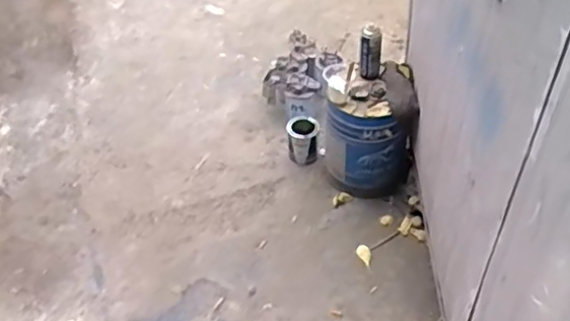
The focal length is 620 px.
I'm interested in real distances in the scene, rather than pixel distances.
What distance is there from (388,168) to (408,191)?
0.331 ft

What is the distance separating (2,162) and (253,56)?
1.050 meters

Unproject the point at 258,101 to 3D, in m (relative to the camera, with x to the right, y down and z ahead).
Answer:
(-0.100, -0.227, 2.372)

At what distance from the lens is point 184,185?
2.120 metres

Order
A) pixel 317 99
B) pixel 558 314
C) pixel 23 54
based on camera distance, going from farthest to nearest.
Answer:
pixel 23 54, pixel 317 99, pixel 558 314

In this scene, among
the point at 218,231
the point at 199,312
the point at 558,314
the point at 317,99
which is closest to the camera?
the point at 558,314

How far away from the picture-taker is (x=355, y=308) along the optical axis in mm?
1782

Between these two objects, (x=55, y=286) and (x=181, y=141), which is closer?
(x=55, y=286)

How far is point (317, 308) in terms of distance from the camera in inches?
70.12

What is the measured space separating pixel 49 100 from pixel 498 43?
6.079 feet

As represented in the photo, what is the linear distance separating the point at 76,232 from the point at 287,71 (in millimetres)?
920

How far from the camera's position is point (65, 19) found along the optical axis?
272.9cm

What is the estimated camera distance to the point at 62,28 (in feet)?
8.873

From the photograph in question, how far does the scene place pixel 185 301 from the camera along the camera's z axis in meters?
1.809

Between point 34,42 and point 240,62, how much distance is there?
2.790 ft

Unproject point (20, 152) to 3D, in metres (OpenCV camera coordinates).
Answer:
(-0.894, -0.026, 2.187)

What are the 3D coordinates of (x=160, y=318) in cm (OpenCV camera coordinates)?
(-34.8, 44.6, 177.6)

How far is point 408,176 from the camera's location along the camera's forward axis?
1.992 m

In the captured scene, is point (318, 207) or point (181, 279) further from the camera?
point (318, 207)

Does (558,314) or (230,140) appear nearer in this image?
(558,314)

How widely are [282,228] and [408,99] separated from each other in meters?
0.578

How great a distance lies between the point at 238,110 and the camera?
236.8cm

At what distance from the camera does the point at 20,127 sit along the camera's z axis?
7.601 feet
